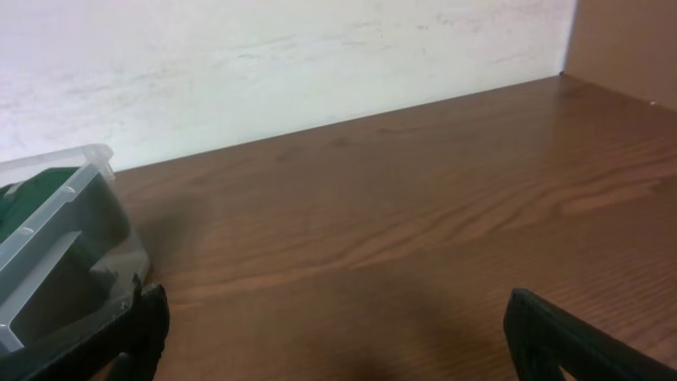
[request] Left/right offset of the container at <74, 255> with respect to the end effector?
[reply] Estimate: 8.3 inches left.
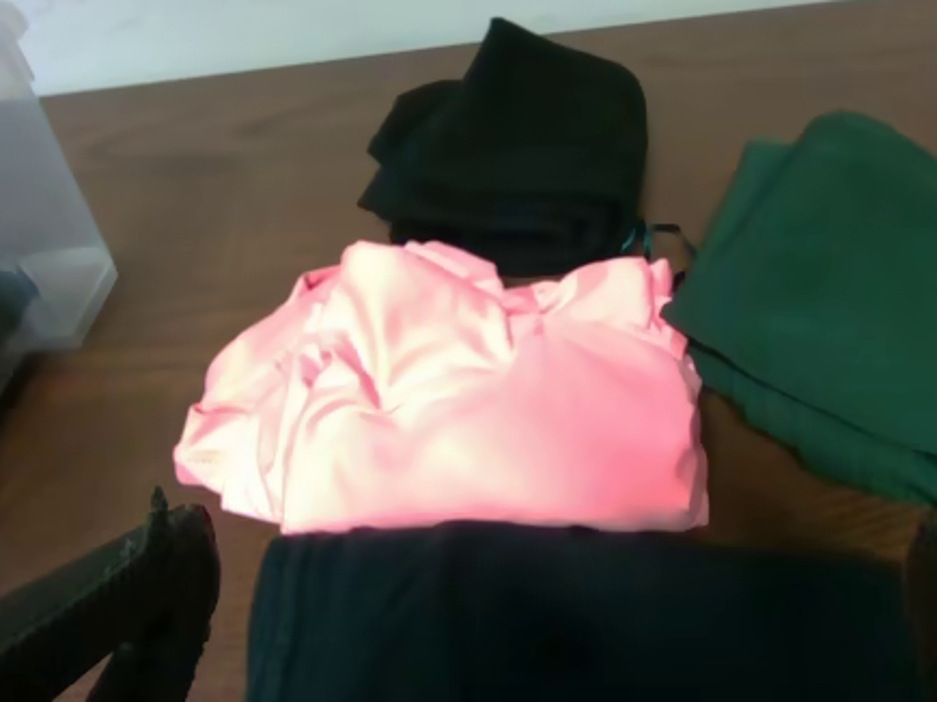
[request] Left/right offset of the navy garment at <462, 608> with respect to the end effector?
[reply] Estimate: 1.1 inches left.
